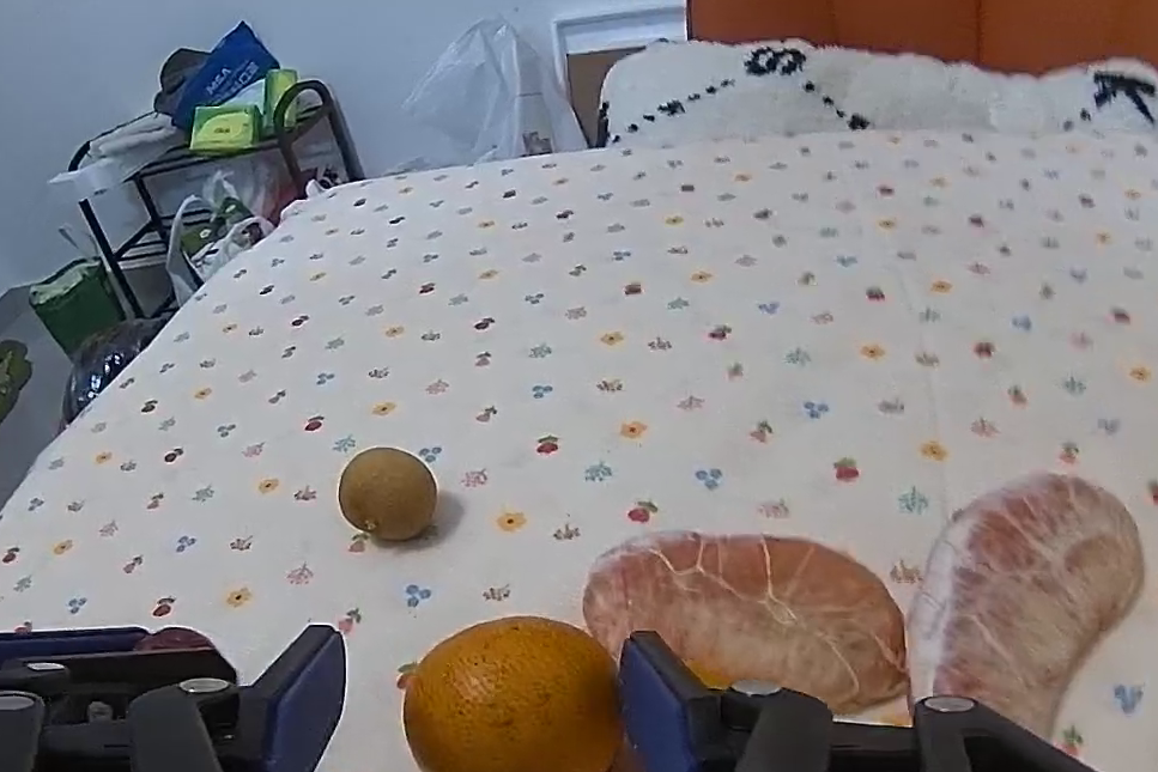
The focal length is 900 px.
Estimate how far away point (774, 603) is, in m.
0.181
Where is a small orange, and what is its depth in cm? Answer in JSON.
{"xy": [510, 716], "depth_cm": 15.7}
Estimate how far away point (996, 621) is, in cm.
15.9
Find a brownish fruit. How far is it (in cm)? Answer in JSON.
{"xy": [390, 493], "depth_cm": 24.1}
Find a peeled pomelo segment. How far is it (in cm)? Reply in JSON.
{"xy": [1042, 564], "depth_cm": 16.5}
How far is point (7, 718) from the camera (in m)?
0.081
